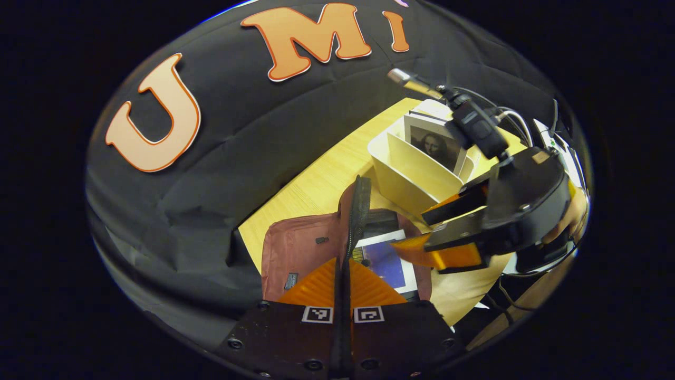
depth at the bookshelf at x=411, y=173 (centimetres) = 45
the spot at pixel x=239, y=240 z-depth (centimetres) = 58
extra depth of the spot at pixel x=309, y=214 over the spot at pixel x=217, y=151 (centimetres) = 24
the spot at pixel x=244, y=250 or the spot at pixel x=283, y=311 in front = spot at pixel x=283, y=311
